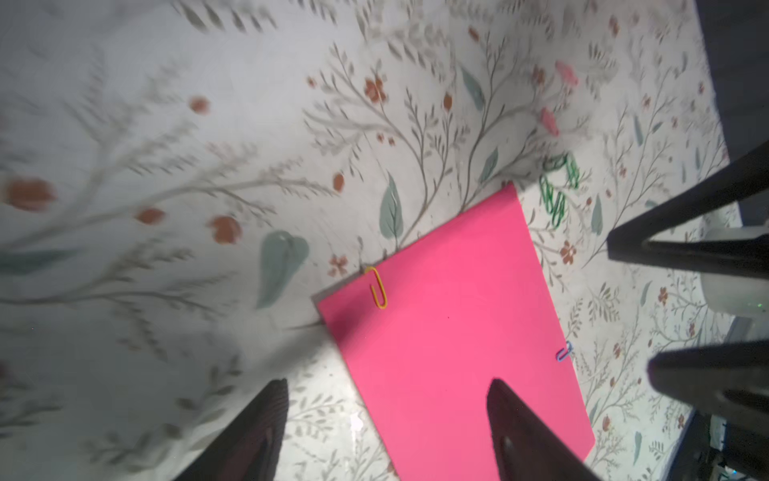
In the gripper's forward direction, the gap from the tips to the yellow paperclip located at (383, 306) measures 0.048 m.
